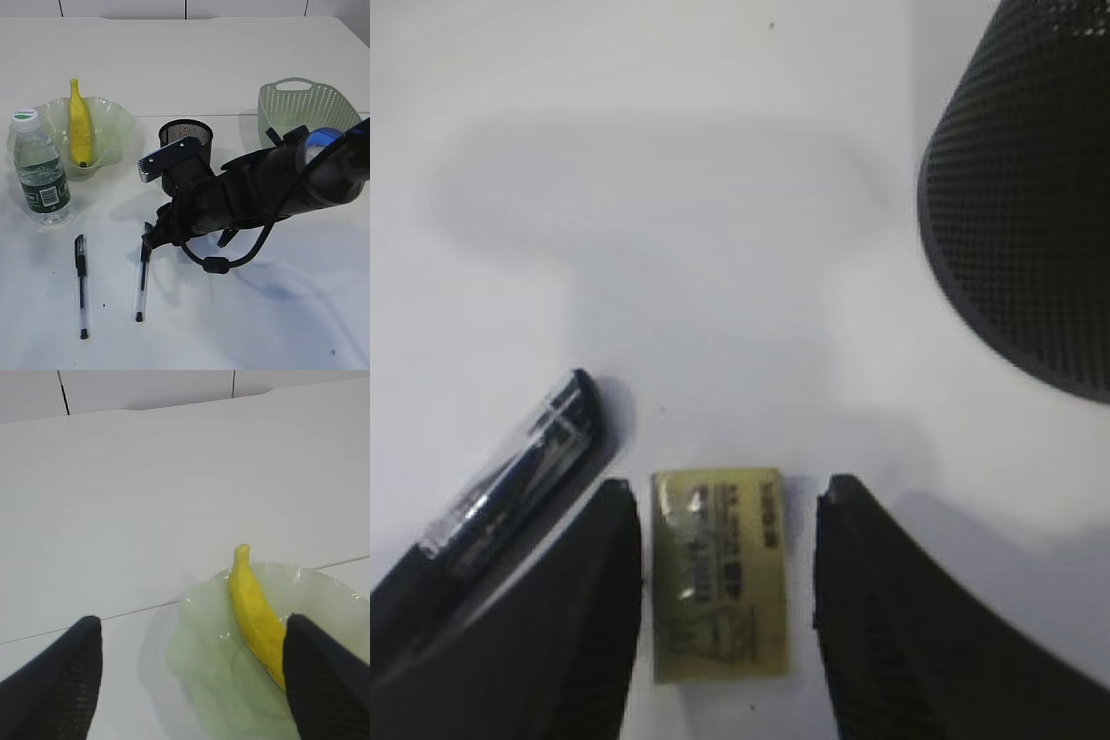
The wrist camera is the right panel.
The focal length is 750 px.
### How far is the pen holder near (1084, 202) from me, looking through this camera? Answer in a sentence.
From the viewpoint of this photo, the pen holder near (1084, 202) is 105mm away.

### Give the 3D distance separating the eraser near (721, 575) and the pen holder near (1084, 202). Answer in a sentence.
The 3D distance between the eraser near (721, 575) and the pen holder near (1084, 202) comes to 77mm.

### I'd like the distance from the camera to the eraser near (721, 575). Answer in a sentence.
Measured from the camera, the eraser near (721, 575) is 121mm away.

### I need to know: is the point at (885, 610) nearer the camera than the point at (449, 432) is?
yes

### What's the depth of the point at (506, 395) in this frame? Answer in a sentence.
The point at (506, 395) appears at a camera distance of 141mm.

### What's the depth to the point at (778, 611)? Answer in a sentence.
The depth of the point at (778, 611) is 120mm.

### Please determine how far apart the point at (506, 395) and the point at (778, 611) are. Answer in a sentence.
A string stretched from the point at (506, 395) to the point at (778, 611) would measure 63mm.

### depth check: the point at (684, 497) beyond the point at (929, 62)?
no

